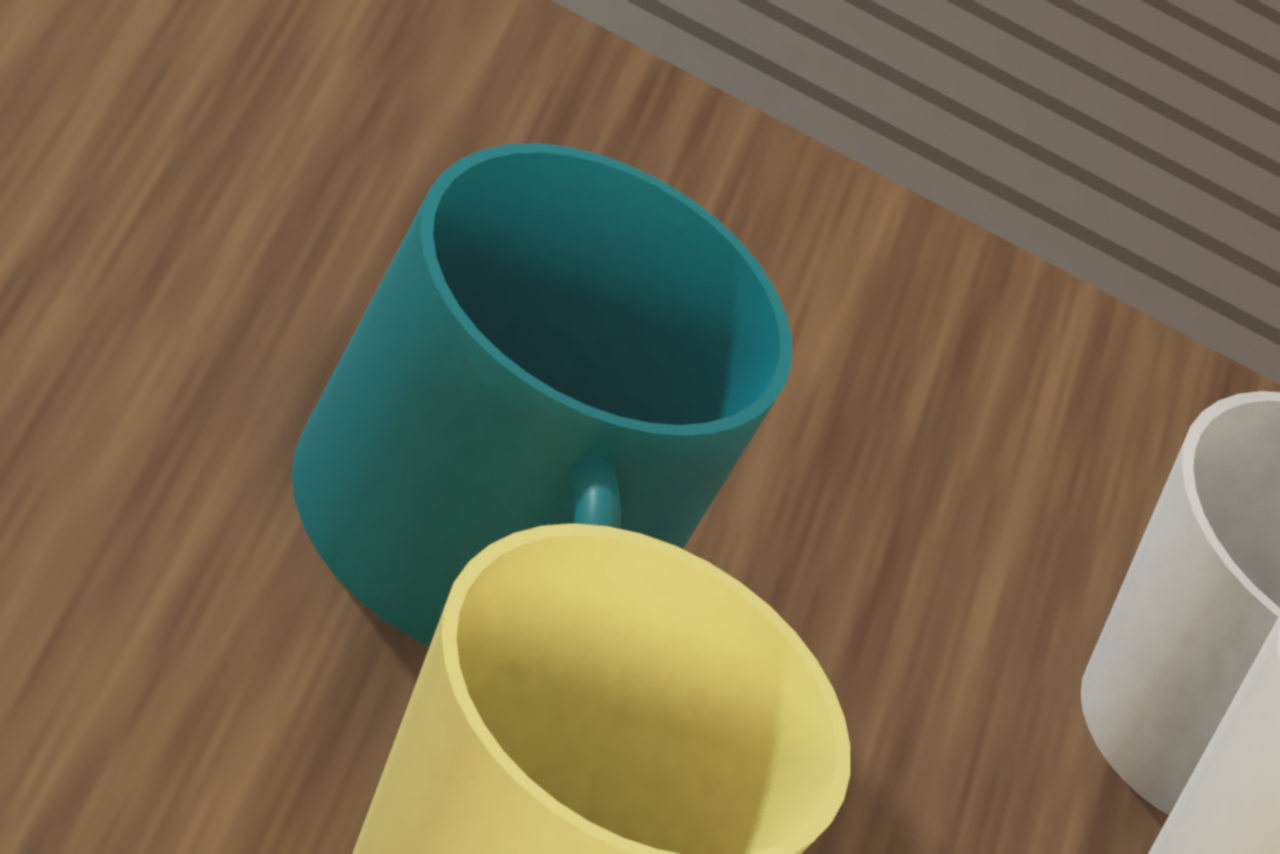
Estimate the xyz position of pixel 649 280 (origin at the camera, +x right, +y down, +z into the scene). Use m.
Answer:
(0.002, -0.034, 0.995)

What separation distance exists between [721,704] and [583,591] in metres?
0.037

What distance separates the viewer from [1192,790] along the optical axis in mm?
938

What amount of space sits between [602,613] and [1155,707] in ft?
0.650

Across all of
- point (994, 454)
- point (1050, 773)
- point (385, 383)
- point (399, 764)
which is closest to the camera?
point (399, 764)

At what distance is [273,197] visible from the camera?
105.0 cm

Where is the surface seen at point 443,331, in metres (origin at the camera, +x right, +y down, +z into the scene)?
(-0.042, -0.021, 0.922)

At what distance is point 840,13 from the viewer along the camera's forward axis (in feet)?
8.923

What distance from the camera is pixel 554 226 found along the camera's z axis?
3.249ft

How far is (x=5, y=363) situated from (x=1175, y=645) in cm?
27.7

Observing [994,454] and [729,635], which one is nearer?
[729,635]

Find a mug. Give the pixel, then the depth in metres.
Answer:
[579, 320], 1.008 metres

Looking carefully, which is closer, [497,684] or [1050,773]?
[497,684]

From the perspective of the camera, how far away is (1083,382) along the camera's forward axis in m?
1.136

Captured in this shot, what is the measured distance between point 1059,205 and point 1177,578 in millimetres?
1692

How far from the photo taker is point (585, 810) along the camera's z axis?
89.0 centimetres

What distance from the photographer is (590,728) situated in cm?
88.0

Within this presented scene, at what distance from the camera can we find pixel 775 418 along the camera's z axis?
107.1 cm
